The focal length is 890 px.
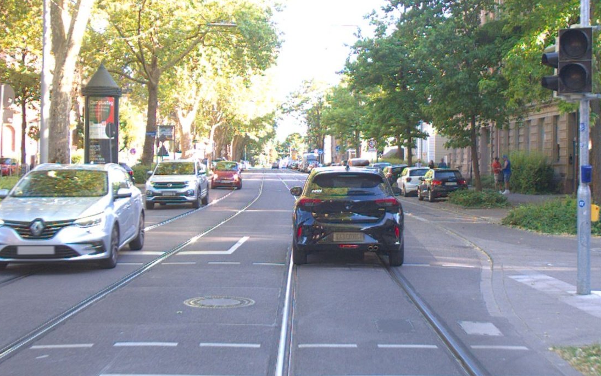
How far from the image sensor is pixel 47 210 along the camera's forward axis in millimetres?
12544

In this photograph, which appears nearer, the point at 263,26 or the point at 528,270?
the point at 528,270

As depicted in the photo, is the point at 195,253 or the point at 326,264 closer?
the point at 326,264

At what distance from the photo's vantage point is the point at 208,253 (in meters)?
14.5

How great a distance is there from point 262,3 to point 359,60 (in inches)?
607

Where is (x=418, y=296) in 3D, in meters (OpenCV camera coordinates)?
(1.37, 1.19, 10.26)

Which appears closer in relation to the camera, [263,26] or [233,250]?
[233,250]

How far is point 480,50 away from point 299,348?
26103mm

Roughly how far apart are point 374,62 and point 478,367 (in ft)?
142

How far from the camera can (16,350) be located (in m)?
7.28

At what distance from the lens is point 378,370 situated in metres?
6.60

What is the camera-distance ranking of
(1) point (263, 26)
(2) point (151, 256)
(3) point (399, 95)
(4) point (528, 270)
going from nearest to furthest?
(4) point (528, 270)
(2) point (151, 256)
(3) point (399, 95)
(1) point (263, 26)

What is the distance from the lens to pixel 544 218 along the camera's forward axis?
21316 millimetres

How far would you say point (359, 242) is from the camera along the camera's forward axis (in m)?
12.5

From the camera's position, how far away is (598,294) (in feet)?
34.9

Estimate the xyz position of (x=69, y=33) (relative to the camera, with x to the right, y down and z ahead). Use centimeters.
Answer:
(-931, -593, 3584)

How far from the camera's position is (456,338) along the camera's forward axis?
26.1ft

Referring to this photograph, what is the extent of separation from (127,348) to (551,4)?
707 inches

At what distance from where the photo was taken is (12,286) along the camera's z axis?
35.2ft

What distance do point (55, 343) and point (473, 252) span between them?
9.54 m

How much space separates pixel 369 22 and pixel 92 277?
126 feet

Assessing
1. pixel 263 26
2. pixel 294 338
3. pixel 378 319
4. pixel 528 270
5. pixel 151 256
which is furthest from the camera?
pixel 263 26

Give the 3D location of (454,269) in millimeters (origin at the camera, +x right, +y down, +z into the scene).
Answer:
(2228, 1120, 12818)
